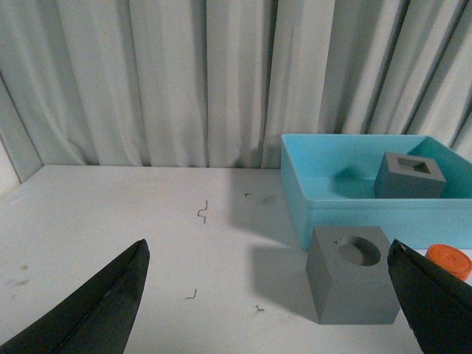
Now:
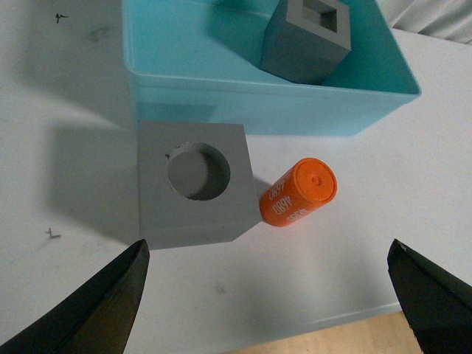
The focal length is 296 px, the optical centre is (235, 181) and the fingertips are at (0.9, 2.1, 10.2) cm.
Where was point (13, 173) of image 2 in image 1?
[233, 272]
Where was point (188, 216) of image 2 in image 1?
[359, 273]
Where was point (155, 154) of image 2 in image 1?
[328, 241]
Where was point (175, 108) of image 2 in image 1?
[330, 224]
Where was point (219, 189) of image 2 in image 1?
[375, 262]
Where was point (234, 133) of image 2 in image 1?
[375, 230]
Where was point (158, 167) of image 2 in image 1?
[332, 248]
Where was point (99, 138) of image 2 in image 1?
[278, 252]
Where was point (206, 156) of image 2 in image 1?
[359, 248]
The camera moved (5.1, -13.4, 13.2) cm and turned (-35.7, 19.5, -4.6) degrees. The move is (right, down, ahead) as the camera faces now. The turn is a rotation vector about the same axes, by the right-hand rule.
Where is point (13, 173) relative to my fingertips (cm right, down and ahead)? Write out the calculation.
In image 1: (233, 272)
Lens distortion: small
With the camera's turn undone = (233, 272) rotated by (35.7, -19.5, 4.6) degrees = (124, 74)
Disparity in x = 124 - 13 = 111 px
Pixels from centre = 124 - 235 = -111 px
Depth = (focal length * move right - pixels from centre * move ahead) / disparity = (296 * 5.1 - (-111) * 13.2) / 111 = (1509.6 - (-1465.2)) / 111 = 2974.8 / 111 = 26.8 cm
Right of the camera ≈ -20.4 cm
Down from the camera ≈ -0.7 cm
Offset = (right, down, depth) - fingertips = (-20.4, -0.7, 26.8) - (0.9, 2.1, 10.2) = (-21.3, -2.8, 16.6) cm
Would the fingertips close on that exact spot? no
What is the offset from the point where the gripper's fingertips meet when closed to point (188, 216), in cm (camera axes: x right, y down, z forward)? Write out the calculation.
In image 1: (359, 273)
Lens distortion: small
With the camera's turn undone = (359, 273) rotated by (35.7, -19.5, 4.6) degrees = (249, 86)
Disparity in y = 86 - 216 = -130 px
Pixels from centre = 86 - 181 = -95 px
Depth = (focal length * move down - pixels from centre * move ahead) / disparity = (296 * (-13.4) - (-95) * 13.2) / (-130) = (-3966.4 - (-1254)) / (-130) = -2712.4 / (-130) = 20.9 cm
Right of the camera = (x - centre x) * depth / focal length = (188 - 235) * 20.9 / 296 = -3.3 cm
Down from the camera = (y - centre y) * depth / focal length = (216 - 181) * 20.9 / 296 = 2.5 cm
Offset = (right, down, depth) - fingertips = (-3.3, 2.5, 20.9) - (0.9, 2.1, 10.2) = (-4.2, 0.4, 10.7) cm
Would the fingertips close on that exact spot? no
